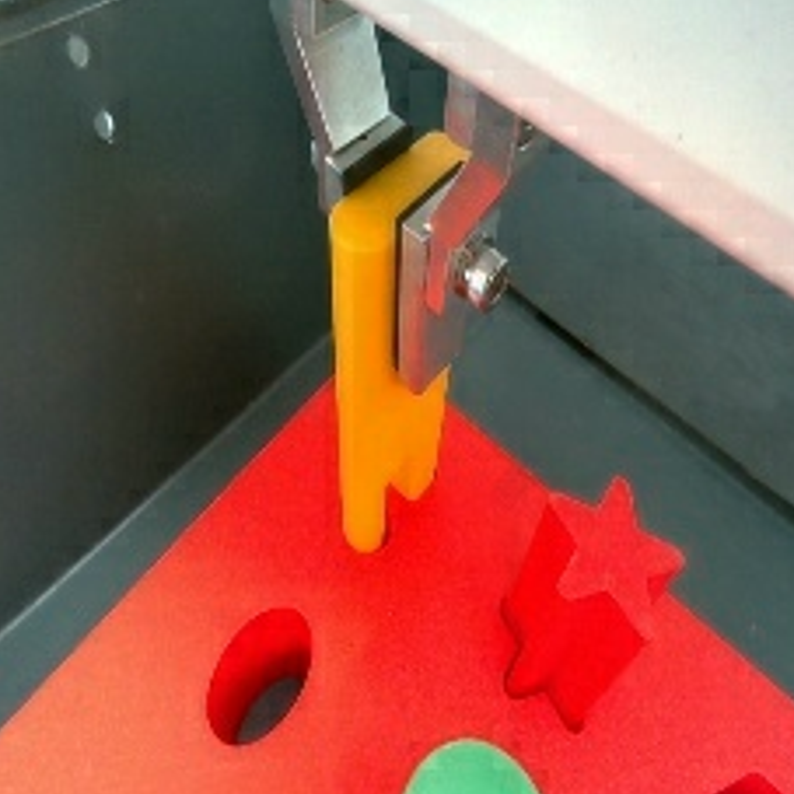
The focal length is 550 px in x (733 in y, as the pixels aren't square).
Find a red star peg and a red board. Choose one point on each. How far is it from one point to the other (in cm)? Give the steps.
Red star peg: at (578, 610), depth: about 14.4 cm
Red board: at (117, 760), depth: about 15.6 cm
Offset in the image plane: about 13.3 cm
Depth offset = 15.6 - 14.4 = 1.2 cm
Total distance = sqrt(offset in the image plane^2 + depth offset^2) = sqrt(13.3^2 + 1.2^2) = 13.4 cm
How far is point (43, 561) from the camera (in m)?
0.23
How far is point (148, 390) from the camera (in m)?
0.24
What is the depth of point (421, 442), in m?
0.18
